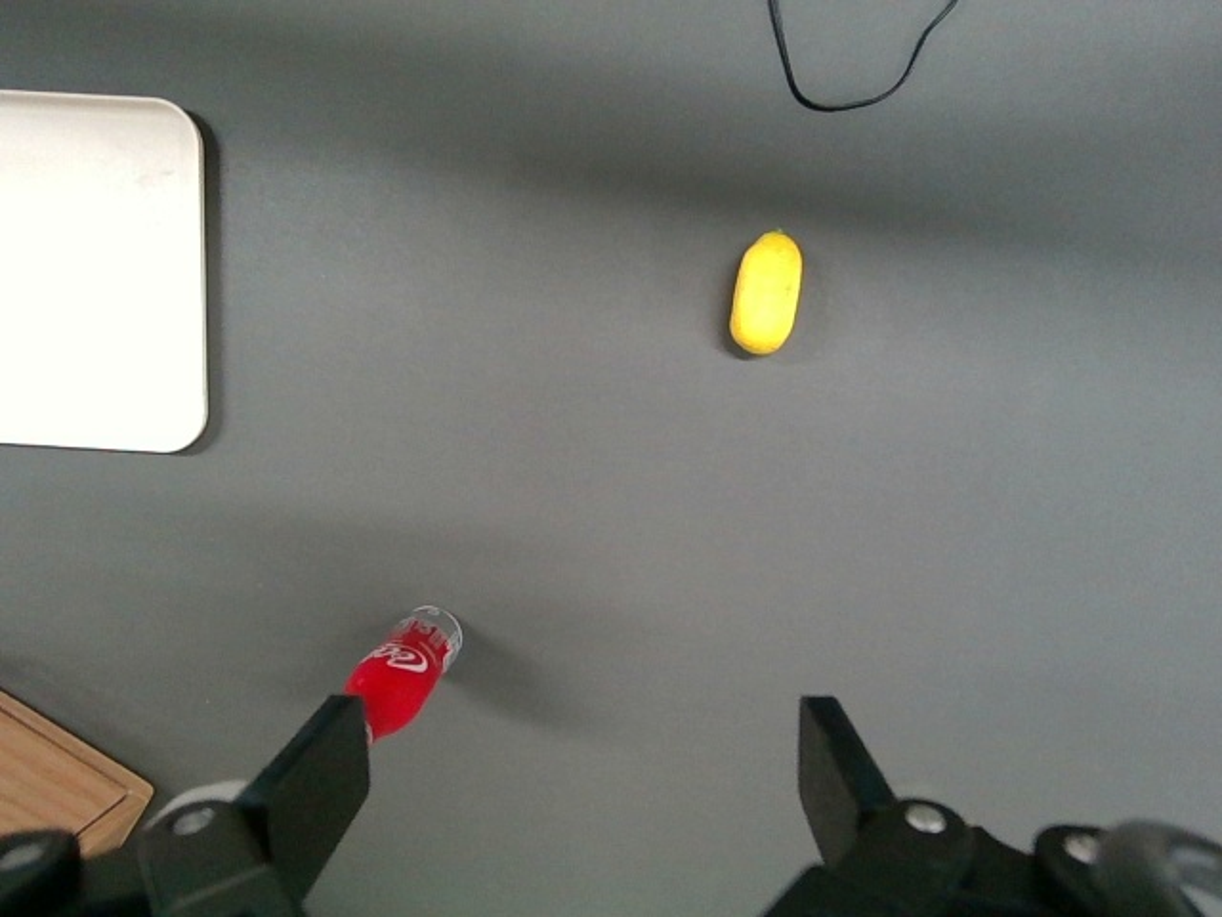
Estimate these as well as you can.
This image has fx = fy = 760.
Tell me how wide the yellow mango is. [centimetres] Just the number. 4.2
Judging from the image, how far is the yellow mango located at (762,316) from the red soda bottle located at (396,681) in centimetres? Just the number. 34.9
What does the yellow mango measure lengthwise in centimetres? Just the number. 8.4
